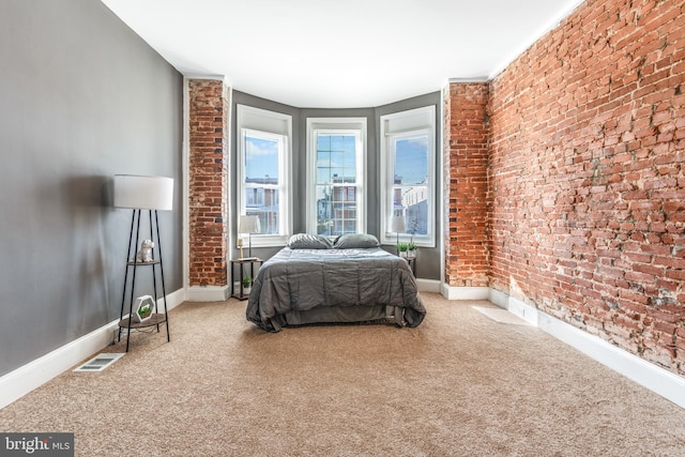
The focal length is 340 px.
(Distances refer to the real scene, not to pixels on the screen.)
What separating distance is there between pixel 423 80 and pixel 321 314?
3.44 m

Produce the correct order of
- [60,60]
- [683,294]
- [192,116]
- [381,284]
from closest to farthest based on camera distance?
[683,294], [60,60], [381,284], [192,116]

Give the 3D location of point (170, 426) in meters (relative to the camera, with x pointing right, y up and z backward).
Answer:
(-0.93, -1.07, -1.84)

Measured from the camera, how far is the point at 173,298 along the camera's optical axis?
4270 millimetres

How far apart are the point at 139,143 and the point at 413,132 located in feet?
12.4

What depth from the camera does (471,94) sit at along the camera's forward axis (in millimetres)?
4664

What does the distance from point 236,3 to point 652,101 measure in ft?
10.8

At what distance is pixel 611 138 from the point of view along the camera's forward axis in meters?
2.62

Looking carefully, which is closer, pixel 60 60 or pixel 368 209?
pixel 60 60

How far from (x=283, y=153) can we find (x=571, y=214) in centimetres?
420

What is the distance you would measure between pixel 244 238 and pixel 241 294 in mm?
968

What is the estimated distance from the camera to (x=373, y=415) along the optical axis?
6.33ft

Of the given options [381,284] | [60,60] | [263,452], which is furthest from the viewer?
[381,284]

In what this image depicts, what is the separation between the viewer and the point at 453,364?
262 centimetres

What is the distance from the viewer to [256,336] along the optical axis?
3268mm

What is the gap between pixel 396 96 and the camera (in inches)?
210

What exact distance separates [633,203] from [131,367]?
153 inches

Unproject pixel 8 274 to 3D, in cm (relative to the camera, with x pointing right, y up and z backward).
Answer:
(-207, -28, -210)

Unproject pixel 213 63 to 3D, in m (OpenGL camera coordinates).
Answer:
(-1.59, 2.03, -4.17)

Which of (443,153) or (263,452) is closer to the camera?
(263,452)

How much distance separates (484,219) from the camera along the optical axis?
4715mm

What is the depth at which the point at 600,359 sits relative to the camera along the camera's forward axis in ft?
8.77

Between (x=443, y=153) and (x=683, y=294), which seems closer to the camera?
(x=683, y=294)
